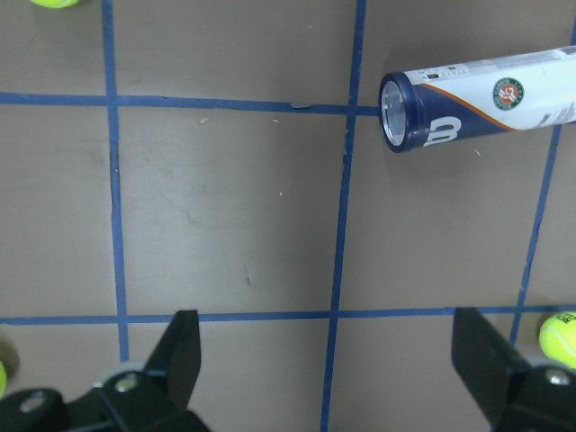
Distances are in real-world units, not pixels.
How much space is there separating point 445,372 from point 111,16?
553 millimetres

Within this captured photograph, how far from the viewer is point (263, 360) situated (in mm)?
503

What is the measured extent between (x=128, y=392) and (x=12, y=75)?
1.340 feet

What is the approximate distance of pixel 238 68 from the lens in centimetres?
41.4

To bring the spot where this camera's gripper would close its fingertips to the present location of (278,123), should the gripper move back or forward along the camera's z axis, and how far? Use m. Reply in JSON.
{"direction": "forward", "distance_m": 0.274}

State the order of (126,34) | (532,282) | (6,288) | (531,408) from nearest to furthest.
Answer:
(531,408), (126,34), (6,288), (532,282)

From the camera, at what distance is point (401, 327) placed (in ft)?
1.693

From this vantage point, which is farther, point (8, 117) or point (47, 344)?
point (47, 344)

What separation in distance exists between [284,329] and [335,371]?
0.289 feet

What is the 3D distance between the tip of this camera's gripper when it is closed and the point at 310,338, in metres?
0.362

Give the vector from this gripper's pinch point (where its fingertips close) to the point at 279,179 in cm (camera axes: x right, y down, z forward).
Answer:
(-2.8, -7.6, 28.9)

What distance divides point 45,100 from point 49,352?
0.272 meters

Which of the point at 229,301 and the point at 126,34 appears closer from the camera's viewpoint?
the point at 126,34

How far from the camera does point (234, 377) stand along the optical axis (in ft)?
1.654

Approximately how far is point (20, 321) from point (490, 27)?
588 mm

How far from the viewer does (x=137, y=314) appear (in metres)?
0.467

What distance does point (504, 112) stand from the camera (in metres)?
0.386

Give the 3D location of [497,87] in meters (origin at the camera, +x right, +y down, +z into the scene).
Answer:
(0.182, -0.114, 0.378)

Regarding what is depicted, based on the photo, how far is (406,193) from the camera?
471 mm

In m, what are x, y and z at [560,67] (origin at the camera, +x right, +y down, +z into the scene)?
(0.244, -0.136, 0.386)

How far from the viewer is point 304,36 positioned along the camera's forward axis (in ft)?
1.360

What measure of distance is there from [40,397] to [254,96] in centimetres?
36.6

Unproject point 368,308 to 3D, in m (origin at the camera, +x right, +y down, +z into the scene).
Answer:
(0.087, 0.112, 0.503)

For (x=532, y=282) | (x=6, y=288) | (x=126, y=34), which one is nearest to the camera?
(x=126, y=34)

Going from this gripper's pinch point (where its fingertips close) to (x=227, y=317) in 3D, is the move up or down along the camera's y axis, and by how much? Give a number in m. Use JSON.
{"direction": "down", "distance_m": 0.079}

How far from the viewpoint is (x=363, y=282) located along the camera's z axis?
19.40 inches

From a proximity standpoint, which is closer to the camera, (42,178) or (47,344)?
(42,178)
